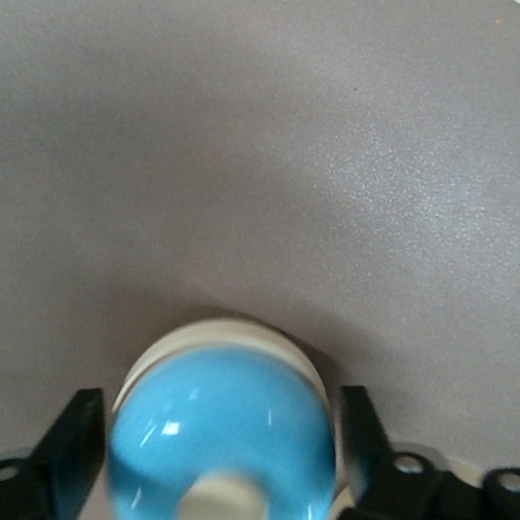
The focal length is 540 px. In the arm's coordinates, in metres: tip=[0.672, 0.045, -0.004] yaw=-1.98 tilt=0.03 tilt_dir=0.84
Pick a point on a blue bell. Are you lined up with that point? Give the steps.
Blue bell: at (221, 443)
Going straight down, the gripper lands at: (221, 407)
Gap right in the picture ≈ 0.004 m
Gap up in the picture ≈ 0.011 m (as if seen from straight overhead; perspective puts the point's pixel below the landing spot)
Picture right, in the arm's axes = (cos(yaw), sin(yaw)) = (cos(-1.98), sin(-1.98)) = (-0.398, -0.917)
Picture up, in the arm's axes = (-sin(yaw), cos(yaw)) = (0.917, -0.398)
Move = gap right · picture right + gap up · picture up = 0.004 · (-0.398, -0.917) + 0.011 · (0.917, -0.398) = (0.008, -0.008) m
Target = tip + move = (0.672, 0.045) + (0.008, -0.008) = (0.680, 0.037) m
Length of the move = √(0.008² + (-0.008)²) = 0.011 m
Lined up (within 0.02 m)? 0.011 < 0.02, so yes
